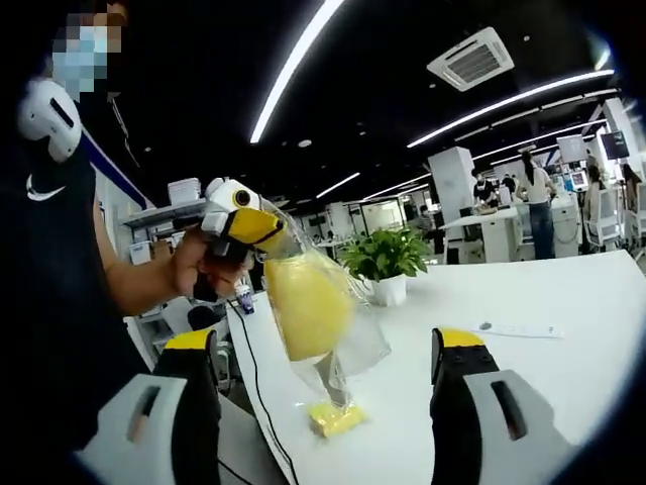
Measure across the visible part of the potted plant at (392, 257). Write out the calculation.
Actual size ≈ 26.4 cm
Endpoints: (370, 279), (417, 235)
Apparent size = √((417 − 370)² + (279 − 235)²) = 64 px
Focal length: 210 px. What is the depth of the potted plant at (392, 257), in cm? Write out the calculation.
Depth = focal length × actual size / apparent size = 210 × 26.4 / 64 = 86.6 cm
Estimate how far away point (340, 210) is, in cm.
629.4
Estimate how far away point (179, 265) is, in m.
0.232
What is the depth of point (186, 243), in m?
0.228
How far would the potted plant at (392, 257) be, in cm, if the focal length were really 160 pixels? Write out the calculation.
Depth = focal length × actual size / apparent size = 160 × 26.4 / 64 = 66.0 cm
